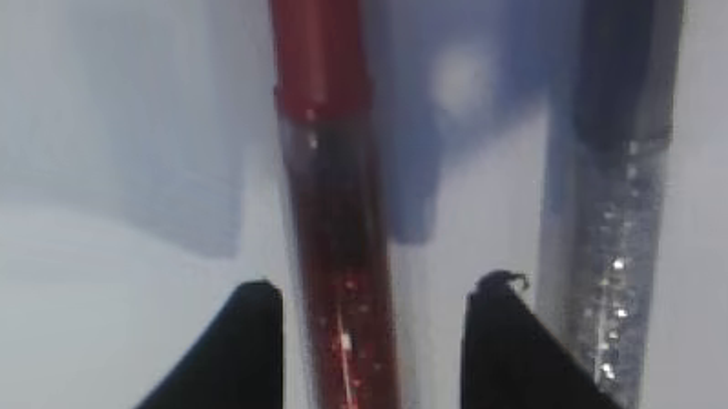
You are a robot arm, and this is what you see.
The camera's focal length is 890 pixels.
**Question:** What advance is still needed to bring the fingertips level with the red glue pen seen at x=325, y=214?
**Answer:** About 14 millimeters, forward only.

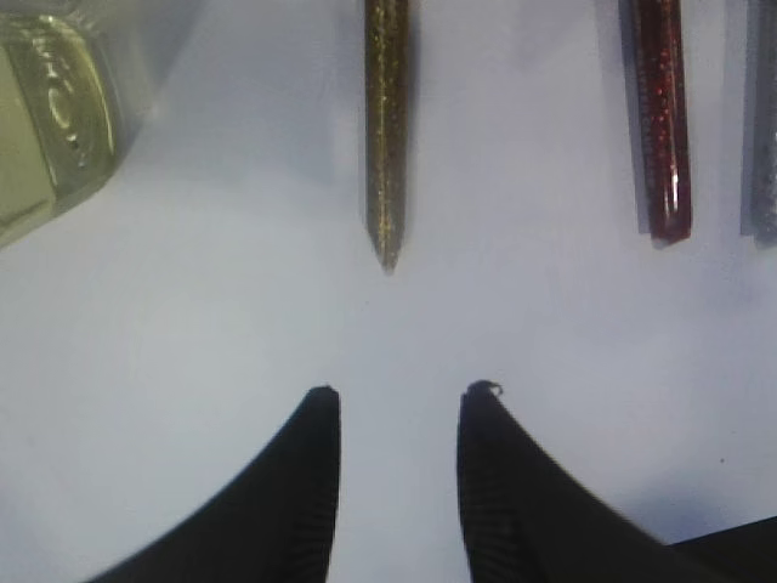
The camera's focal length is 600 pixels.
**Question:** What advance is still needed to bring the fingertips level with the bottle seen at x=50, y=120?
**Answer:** About 74 millimeters, forward only.

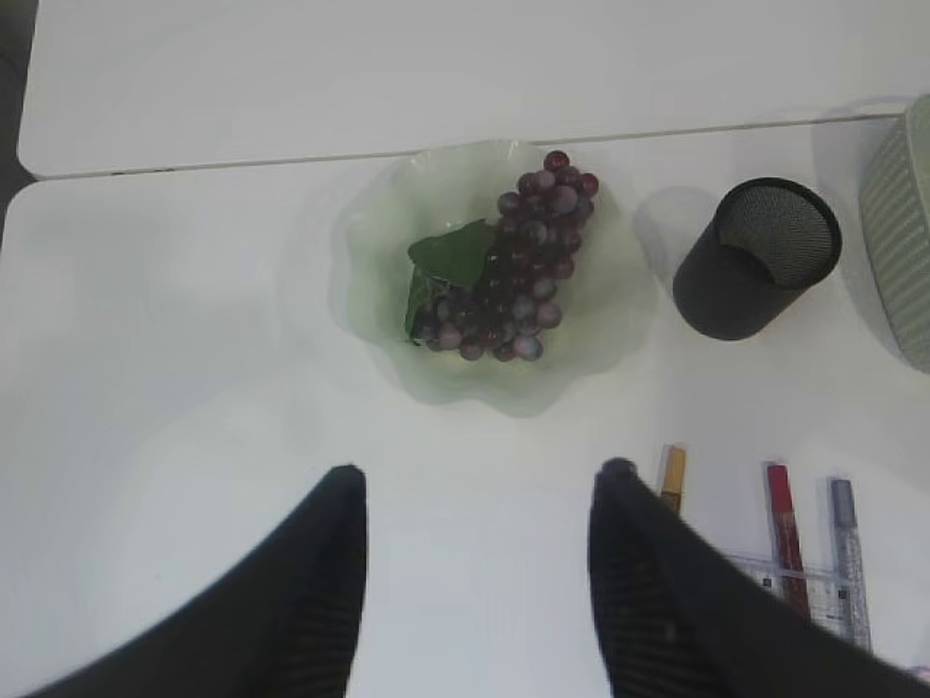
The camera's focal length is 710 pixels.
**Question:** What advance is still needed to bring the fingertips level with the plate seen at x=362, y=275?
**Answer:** About 398 millimeters, forward only.

